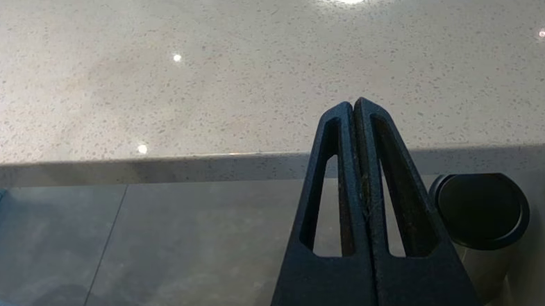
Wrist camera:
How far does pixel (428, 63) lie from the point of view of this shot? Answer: Pixel (428, 63) sits about 40.9 cm away.
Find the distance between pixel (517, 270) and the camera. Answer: About 97.1 cm.
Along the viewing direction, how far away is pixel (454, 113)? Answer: Around 36.6 cm.
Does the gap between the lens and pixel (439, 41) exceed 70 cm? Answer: No
